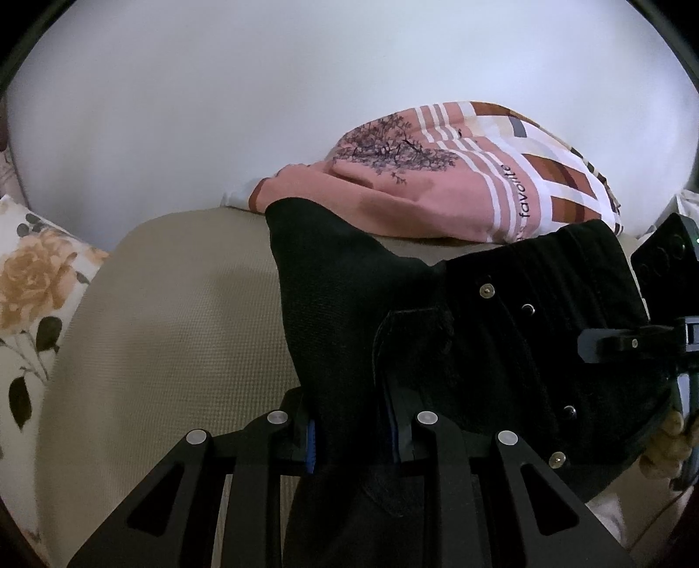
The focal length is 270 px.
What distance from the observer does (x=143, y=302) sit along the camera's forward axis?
0.22m

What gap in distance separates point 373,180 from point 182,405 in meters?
0.27

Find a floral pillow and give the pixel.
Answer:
(31, 279)

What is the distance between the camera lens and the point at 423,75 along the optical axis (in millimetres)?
304

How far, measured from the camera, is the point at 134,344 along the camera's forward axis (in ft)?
0.62

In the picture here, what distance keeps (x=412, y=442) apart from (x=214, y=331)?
0.19 m

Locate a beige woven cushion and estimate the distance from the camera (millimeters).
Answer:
[174, 315], 215 millimeters

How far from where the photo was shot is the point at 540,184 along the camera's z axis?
0.821 feet

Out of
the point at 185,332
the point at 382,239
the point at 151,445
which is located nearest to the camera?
the point at 151,445

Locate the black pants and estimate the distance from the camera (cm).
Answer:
(459, 331), 13.9 cm

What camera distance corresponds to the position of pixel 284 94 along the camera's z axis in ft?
1.03

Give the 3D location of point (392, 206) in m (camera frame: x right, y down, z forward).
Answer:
(0.043, -0.090, 0.258)

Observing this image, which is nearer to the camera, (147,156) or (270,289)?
(270,289)

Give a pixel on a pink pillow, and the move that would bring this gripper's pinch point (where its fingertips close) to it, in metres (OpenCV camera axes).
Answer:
[437, 184], offset (0.090, -0.149, 0.120)

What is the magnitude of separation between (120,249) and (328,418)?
38.7 cm

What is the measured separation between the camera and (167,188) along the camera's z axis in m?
0.39

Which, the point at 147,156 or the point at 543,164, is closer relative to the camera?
the point at 543,164

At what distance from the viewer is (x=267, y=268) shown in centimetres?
26.2

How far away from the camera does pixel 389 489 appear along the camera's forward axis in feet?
0.30

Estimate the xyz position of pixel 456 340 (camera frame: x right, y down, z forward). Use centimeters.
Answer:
(5.8, 2.4, 13.6)

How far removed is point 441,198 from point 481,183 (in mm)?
56
